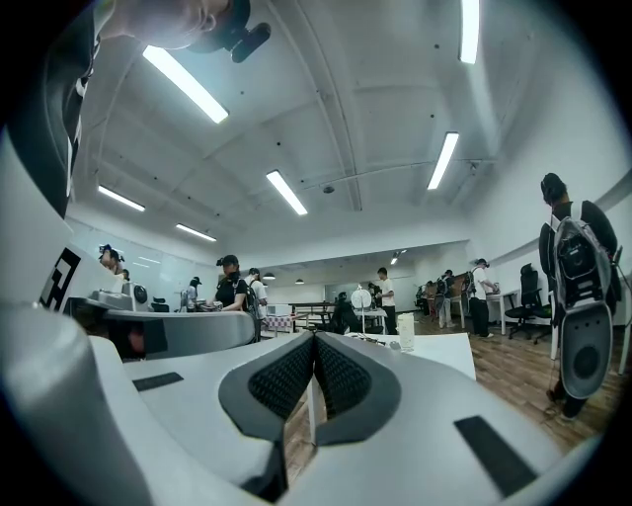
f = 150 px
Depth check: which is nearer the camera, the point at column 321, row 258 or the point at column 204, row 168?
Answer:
Between the point at column 321, row 258 and the point at column 204, row 168, the one more in the foreground is the point at column 204, row 168.
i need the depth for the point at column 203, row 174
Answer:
Along the camera's viewing axis, the point at column 203, row 174 is 256 cm out.
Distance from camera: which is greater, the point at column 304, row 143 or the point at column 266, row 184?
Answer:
Between the point at column 304, row 143 and the point at column 266, row 184, the object deeper in the scene is the point at column 266, row 184.
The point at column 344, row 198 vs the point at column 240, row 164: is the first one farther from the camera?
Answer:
Yes.
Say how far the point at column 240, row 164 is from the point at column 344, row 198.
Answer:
The actual distance between the point at column 240, row 164 and the point at column 344, row 198 is close to 252 cm.
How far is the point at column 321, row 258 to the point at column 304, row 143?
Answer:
The real-world distance between the point at column 321, row 258 and the point at column 304, row 143 is approximately 264 cm.
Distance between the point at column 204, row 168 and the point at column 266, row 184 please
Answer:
Straight-line distance, the point at column 204, row 168 to the point at column 266, row 184: 140 cm.
